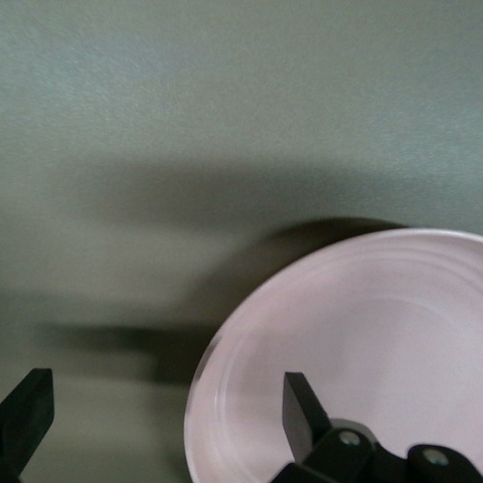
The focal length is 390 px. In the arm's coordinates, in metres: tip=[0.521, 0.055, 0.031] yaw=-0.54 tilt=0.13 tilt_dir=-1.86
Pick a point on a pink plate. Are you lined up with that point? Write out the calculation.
Pink plate: pixel (392, 319)
Spot straight below the gripper: (170, 353)
Error right in the image: about 0.114 m
Error up in the image: about 0.015 m
Image right, in the arm's axes = (cos(yaw), sin(yaw)) = (cos(-0.54), sin(-0.54)) = (0.858, -0.514)
Image up, in the arm's axes = (-sin(yaw), cos(yaw)) = (0.514, 0.858)
Move = error right * image right + error up * image up = 0.114 * (0.858, -0.514) + 0.015 * (0.514, 0.858) = (0.106, -0.046) m
Target = tip + move = (0.521, 0.055) + (0.106, -0.046) = (0.627, 0.009) m
Distance to move = sqrt(0.106^2 + (-0.046)^2) = 0.116 m
Lined up (within 0.02 m)? 0.116 >= 0.02, so no
